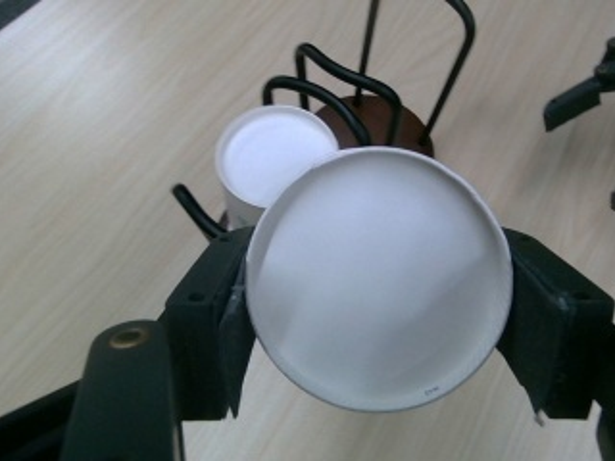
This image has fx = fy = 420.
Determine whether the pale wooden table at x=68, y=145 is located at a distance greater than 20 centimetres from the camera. yes
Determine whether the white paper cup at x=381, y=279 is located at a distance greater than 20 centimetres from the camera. no
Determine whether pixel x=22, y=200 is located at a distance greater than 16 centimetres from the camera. yes
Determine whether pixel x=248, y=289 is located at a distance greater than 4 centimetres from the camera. yes
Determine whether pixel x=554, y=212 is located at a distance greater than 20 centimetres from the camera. yes
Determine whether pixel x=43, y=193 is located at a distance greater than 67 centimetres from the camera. no
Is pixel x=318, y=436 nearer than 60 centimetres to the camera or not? yes
